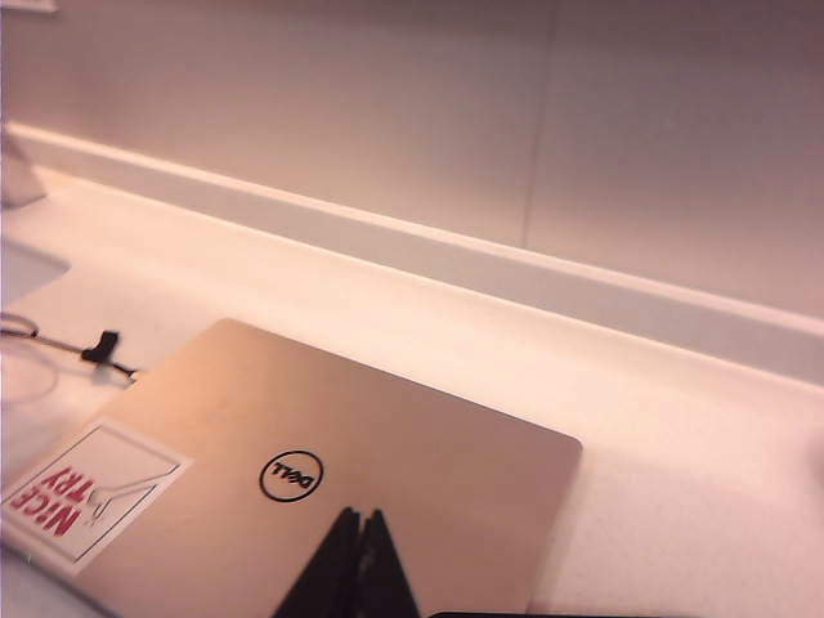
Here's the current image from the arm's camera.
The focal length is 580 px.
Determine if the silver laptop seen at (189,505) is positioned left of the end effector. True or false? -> True
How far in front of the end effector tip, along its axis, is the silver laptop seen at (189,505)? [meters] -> 0.178m along the approach axis.
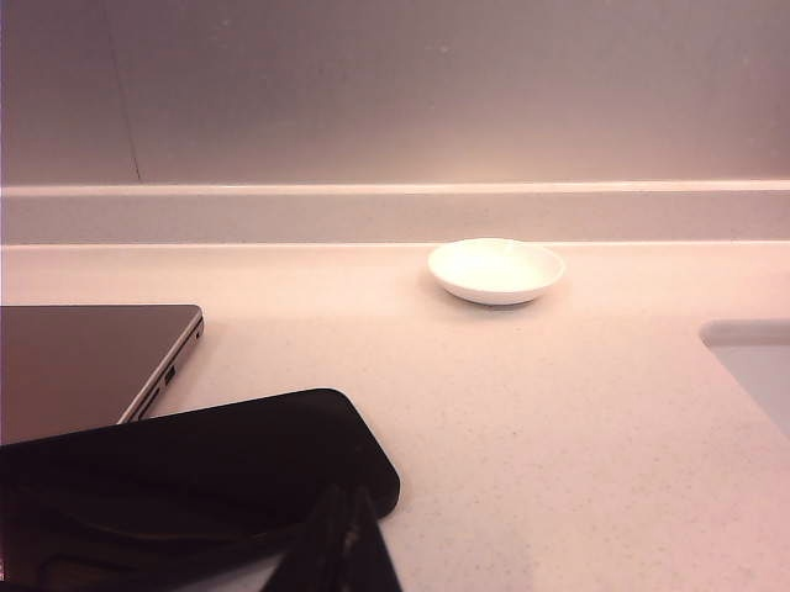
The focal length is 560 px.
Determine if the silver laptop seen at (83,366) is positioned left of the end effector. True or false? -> True
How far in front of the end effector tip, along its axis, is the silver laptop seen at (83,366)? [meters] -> 0.172m along the approach axis.
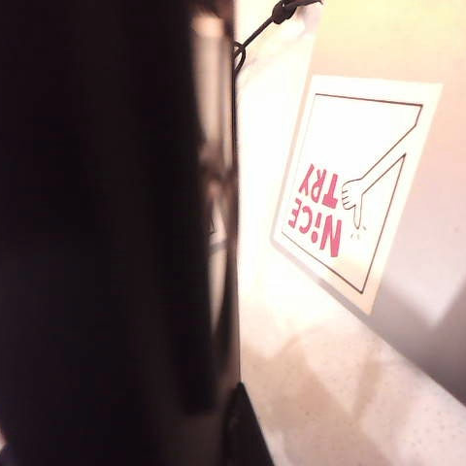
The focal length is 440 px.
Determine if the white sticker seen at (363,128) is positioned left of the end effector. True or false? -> False
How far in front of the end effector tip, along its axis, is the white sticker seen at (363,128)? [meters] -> 0.123m along the approach axis.
